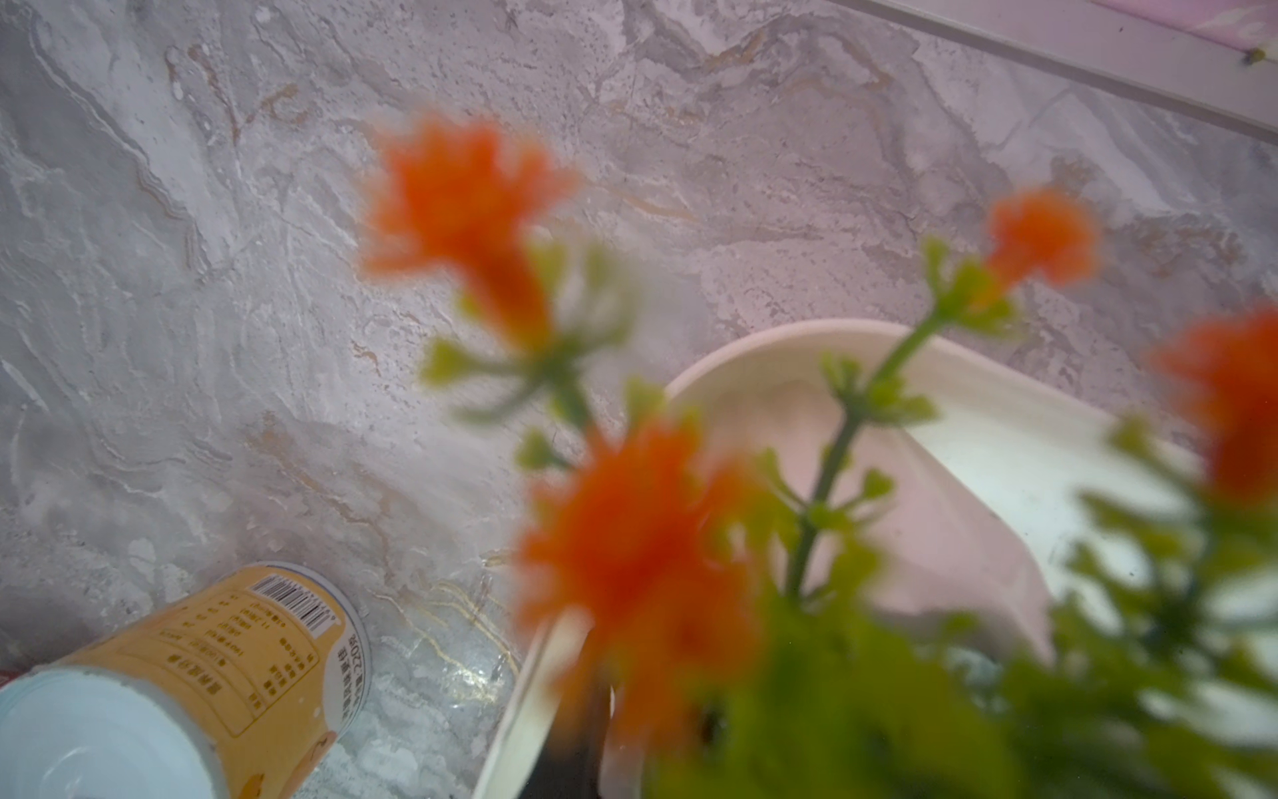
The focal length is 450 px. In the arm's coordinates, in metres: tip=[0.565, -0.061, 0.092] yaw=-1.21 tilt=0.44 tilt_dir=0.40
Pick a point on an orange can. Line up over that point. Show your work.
Orange can: at (206, 706)
Spot straight below the gripper: (638, 530)
Offset right in the picture ~ -0.113 m
Offset up in the picture ~ -0.028 m
Picture right, in the arm's axes = (cos(yaw), sin(yaw)) = (cos(-1.21), sin(-1.21)) = (0.353, -0.936)
Picture up, in the arm's axes = (-sin(yaw), cos(yaw)) = (0.936, 0.353)
Move = offset right * picture right + offset up * picture up = -0.113 * (0.353, -0.936) + (-0.028) * (0.936, 0.353) = (-0.066, 0.096) m
Goal = tip + move = (0.565, -0.061) + (-0.066, 0.096) = (0.499, 0.035) m
Length of the move = sqrt((-0.066)**2 + 0.096**2) = 0.116 m
Already lined up (within 0.02 m)? 0.116 >= 0.02, so no
